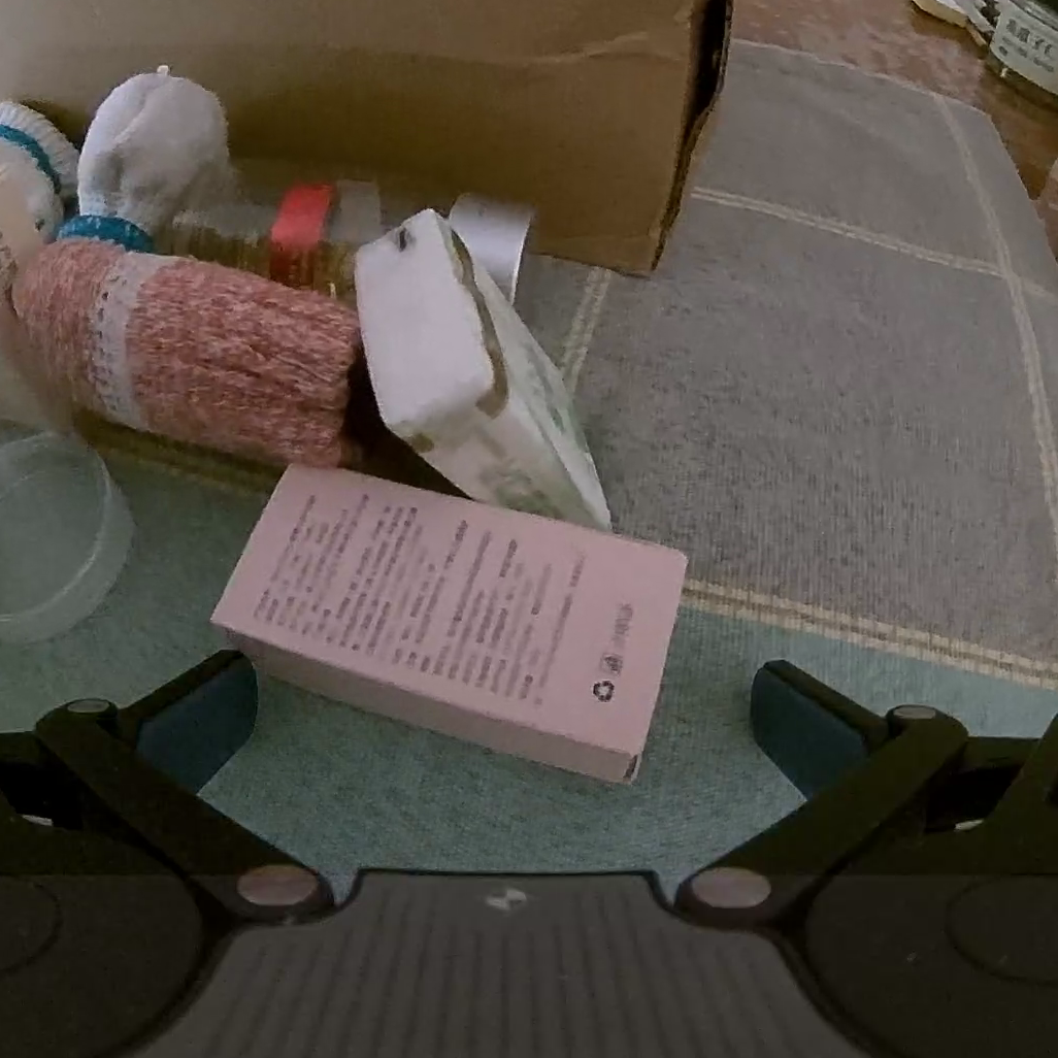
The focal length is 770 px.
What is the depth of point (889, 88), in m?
0.319
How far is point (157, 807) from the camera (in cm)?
6.6
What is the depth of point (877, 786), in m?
0.070
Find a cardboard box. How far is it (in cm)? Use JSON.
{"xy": [477, 623], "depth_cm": 12.9}
